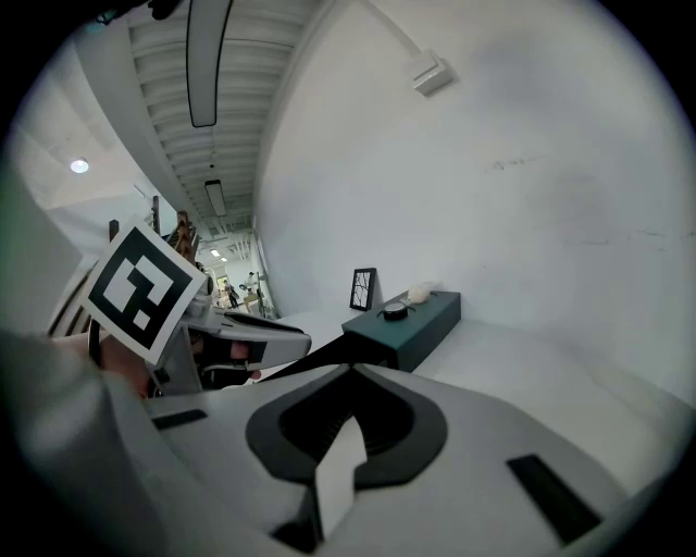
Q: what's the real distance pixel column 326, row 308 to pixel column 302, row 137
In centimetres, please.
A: 98.4
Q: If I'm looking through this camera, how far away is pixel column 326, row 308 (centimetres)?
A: 99.3
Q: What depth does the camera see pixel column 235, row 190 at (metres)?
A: 2.188
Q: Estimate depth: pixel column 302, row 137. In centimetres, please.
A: 69.3
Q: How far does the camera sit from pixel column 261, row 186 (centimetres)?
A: 169.8
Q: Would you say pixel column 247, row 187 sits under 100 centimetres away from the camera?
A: No
